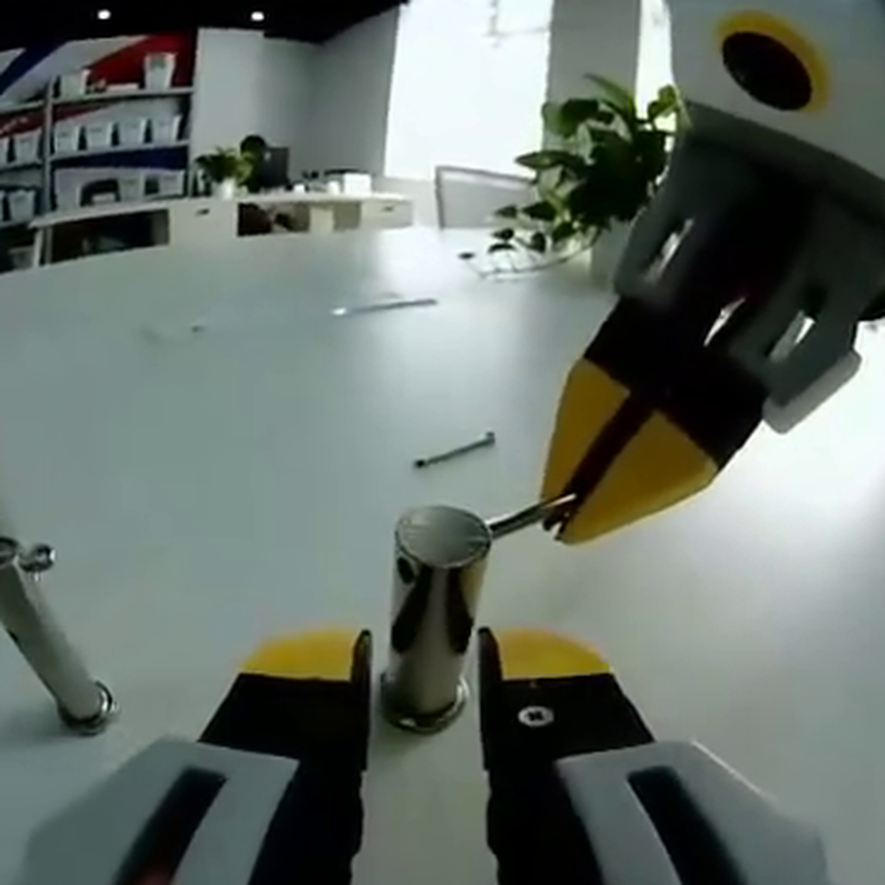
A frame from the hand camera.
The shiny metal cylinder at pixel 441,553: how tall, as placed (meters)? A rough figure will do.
about 0.07 meters
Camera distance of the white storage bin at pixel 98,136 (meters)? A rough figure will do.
about 3.41 meters
